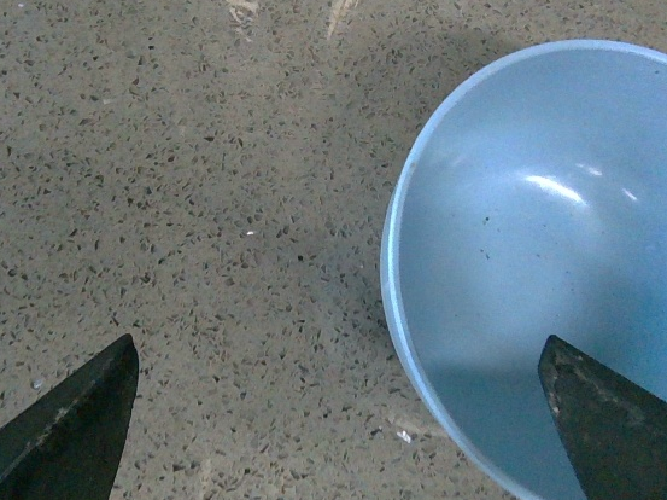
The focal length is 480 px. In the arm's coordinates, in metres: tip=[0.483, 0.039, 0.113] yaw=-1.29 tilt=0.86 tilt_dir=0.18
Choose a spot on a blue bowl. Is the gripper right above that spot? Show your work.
Blue bowl: at (528, 232)
Spot straight below the gripper: (289, 376)
Offset right in the picture: about 0.092 m
Offset up in the picture: about 0.055 m
Picture right, in the arm's axes = (cos(yaw), sin(yaw)) = (cos(-1.29), sin(-1.29)) = (0.277, -0.961)
Picture up, in the arm's axes = (-sin(yaw), cos(yaw)) = (0.961, 0.277)
Move = offset right * picture right + offset up * picture up = 0.092 * (0.277, -0.961) + 0.055 * (0.961, 0.277) = (0.078, -0.073) m
New position = tip + move = (0.483, 0.039) + (0.078, -0.073) = (0.561, -0.034) m
Distance to move = sqrt(0.078^2 + (-0.073)^2) = 0.107 m
Lined up (within 0.02 m)? 0.107 >= 0.02, so no
